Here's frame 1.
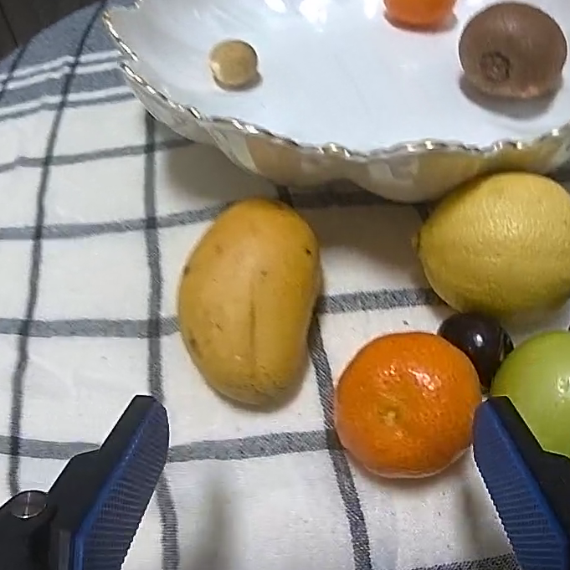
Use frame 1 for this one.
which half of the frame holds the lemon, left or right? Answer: Right.
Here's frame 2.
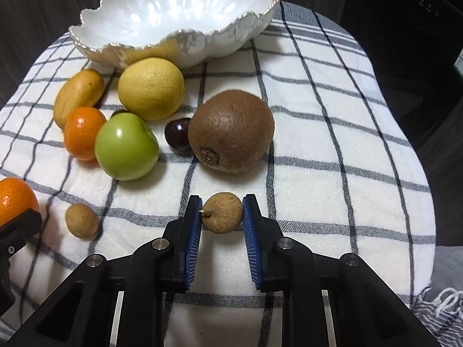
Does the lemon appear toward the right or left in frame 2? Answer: Left.
